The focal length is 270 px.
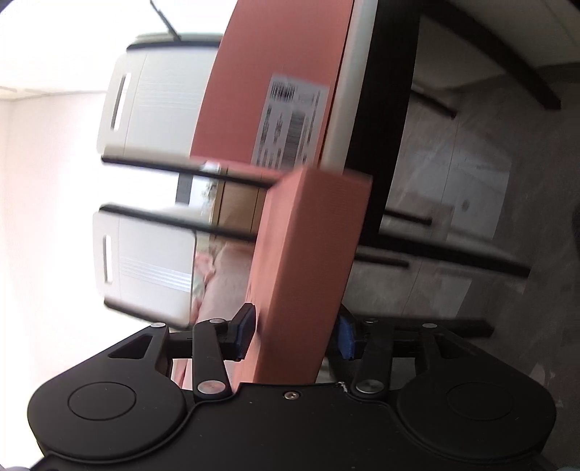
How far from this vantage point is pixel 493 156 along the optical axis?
21.16 inches

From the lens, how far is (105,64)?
748 millimetres

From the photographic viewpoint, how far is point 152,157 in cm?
56.4

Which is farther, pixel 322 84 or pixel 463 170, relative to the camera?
pixel 463 170

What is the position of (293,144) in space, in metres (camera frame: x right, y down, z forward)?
(0.000, -0.088, 0.234)

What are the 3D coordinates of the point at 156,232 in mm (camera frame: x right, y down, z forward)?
(-355, -24, 636)

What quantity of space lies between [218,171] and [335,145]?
0.420 metres

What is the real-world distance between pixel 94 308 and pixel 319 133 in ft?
6.992

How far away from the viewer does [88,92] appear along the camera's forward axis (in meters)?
1.147

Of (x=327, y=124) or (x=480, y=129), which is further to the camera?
(x=480, y=129)

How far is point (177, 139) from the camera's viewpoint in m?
0.555

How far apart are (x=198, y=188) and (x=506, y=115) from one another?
1.466 m

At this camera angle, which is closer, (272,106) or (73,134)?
(272,106)

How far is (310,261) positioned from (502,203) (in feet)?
2.222

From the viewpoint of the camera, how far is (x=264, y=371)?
4.62 inches

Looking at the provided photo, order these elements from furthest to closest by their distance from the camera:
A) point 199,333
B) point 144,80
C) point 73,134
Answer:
1. point 73,134
2. point 144,80
3. point 199,333

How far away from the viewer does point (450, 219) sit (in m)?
0.685

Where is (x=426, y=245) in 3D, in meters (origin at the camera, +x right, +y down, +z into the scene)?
(0.161, 0.004, 0.299)

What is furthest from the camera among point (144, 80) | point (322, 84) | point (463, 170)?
point (463, 170)

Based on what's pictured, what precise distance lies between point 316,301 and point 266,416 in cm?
6.5

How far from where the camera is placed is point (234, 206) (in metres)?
1.099

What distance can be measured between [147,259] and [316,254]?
686mm

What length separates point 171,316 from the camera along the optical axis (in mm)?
711
